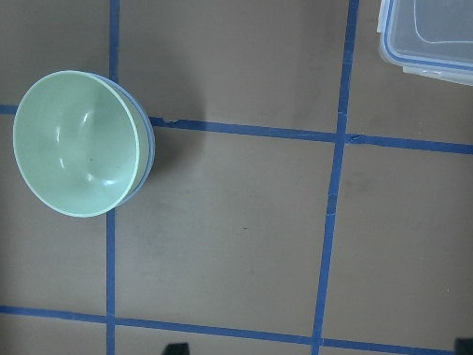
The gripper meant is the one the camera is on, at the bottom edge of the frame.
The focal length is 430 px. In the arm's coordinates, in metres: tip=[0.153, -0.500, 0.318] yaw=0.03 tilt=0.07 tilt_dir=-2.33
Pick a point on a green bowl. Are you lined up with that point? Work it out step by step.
Green bowl: at (76, 143)
Going straight down, the gripper lands at: (313, 205)
Error right in the picture ≈ -0.259 m
Error up in the picture ≈ 0.072 m
Picture right, in the arm's axes = (cos(yaw), sin(yaw)) = (cos(0.03), sin(0.03)) = (1.000, 0.030)
Picture up, in the arm's axes = (-sin(yaw), cos(yaw)) = (-0.030, 1.000)
Move = error right * picture right + error up * picture up = -0.259 * (1.000, 0.030) + 0.072 * (-0.030, 1.000) = (-0.261, 0.064) m
Goal = tip + move = (0.153, -0.500) + (-0.261, 0.064) = (-0.108, -0.436) m
Distance to move = sqrt((-0.261)^2 + 0.064^2) = 0.269 m
Lined up (within 0.02 m)? 0.269 >= 0.02, so no
